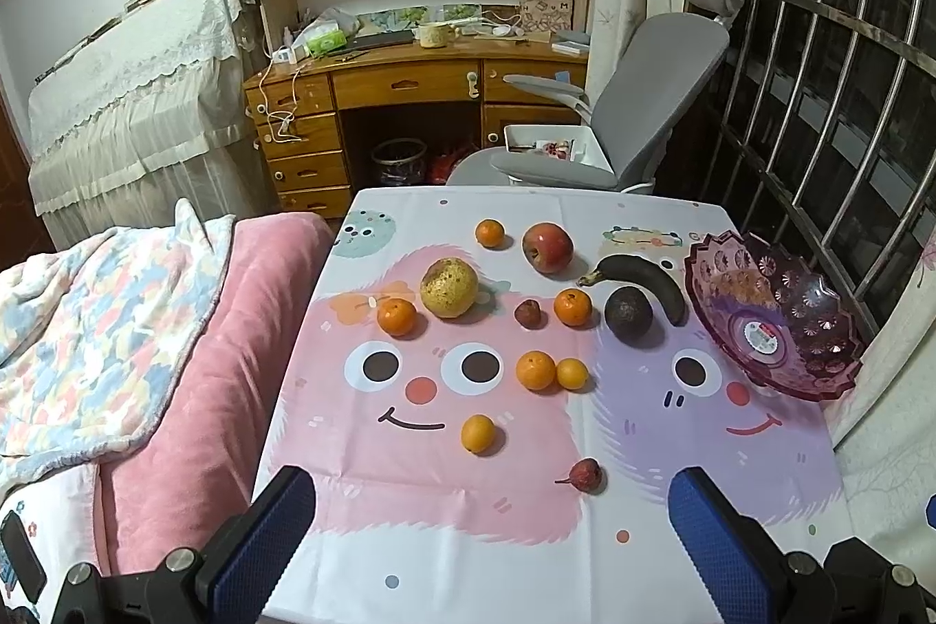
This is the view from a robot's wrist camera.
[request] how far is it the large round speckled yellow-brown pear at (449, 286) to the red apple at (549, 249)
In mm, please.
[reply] About 136 mm
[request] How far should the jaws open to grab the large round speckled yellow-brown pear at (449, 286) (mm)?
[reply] About 65 mm
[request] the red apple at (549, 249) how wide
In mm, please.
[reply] About 59 mm
